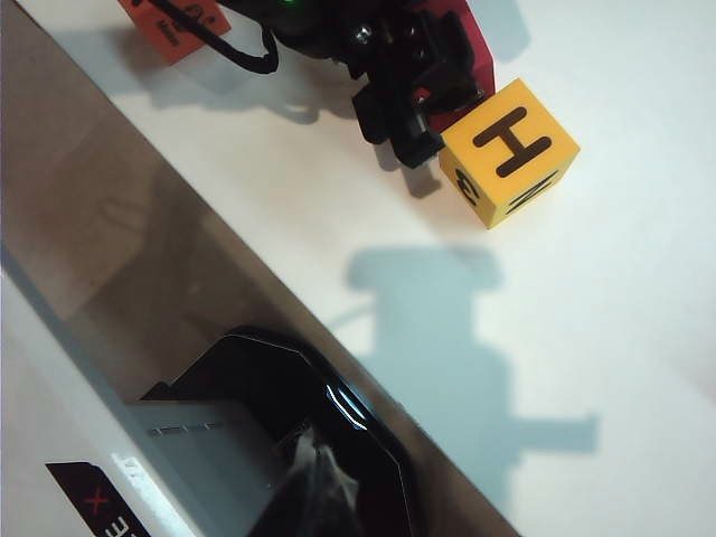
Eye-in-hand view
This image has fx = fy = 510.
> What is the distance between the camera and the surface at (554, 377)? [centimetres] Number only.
28.4
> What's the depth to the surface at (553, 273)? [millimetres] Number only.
293
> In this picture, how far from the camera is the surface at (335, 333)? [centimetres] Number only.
30.6
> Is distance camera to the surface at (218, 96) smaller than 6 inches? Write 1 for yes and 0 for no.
0
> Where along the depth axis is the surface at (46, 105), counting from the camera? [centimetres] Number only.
124.8
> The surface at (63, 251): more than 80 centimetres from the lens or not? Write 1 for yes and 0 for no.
1
